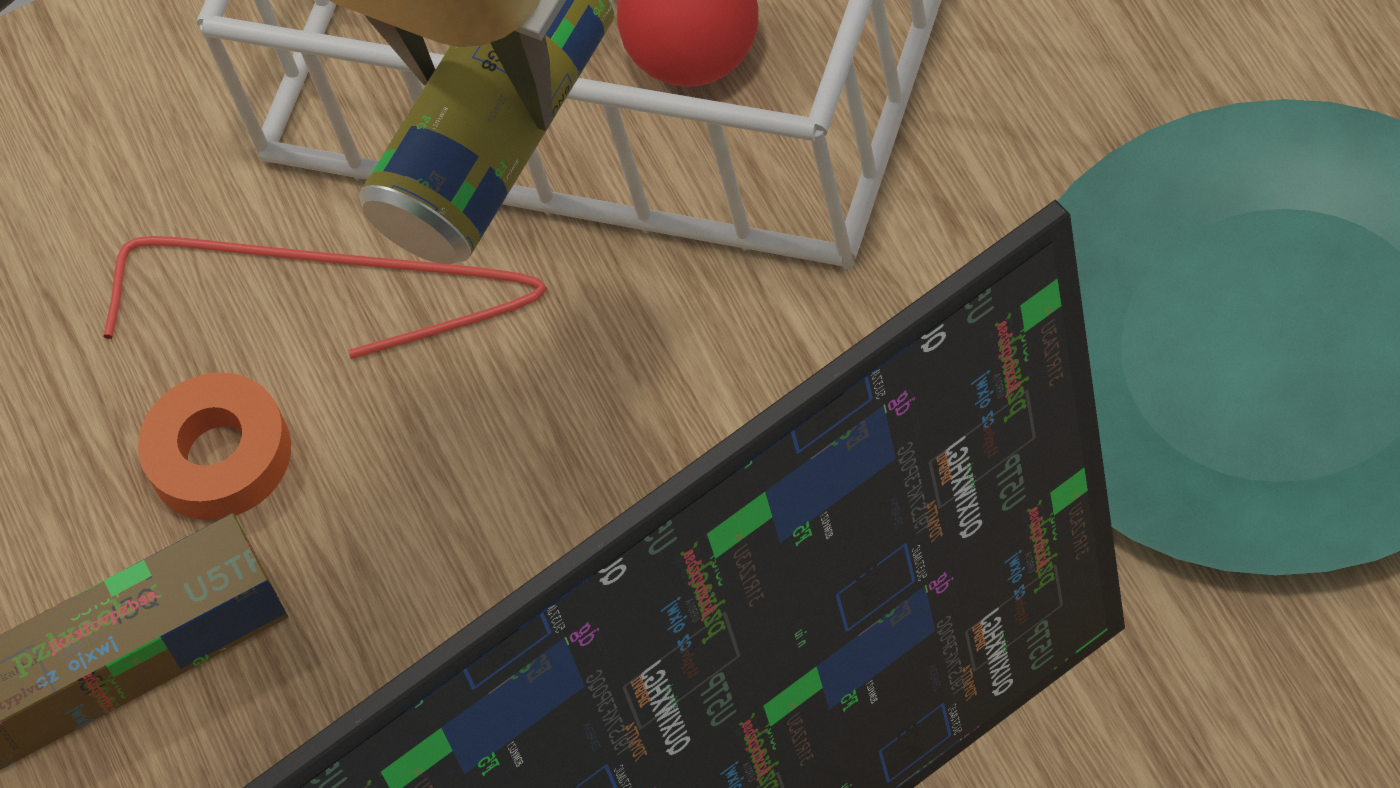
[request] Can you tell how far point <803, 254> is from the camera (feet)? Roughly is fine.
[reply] Approximately 6ft.
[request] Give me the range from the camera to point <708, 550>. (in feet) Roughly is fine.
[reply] Approximately 4ft.
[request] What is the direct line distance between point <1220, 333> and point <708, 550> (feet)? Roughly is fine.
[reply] Approximately 2ft.
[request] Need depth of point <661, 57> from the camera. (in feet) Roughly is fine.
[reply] Approximately 6ft.
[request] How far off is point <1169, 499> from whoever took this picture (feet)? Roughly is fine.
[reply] Approximately 6ft.
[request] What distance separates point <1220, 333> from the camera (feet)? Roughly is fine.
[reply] Approximately 6ft.
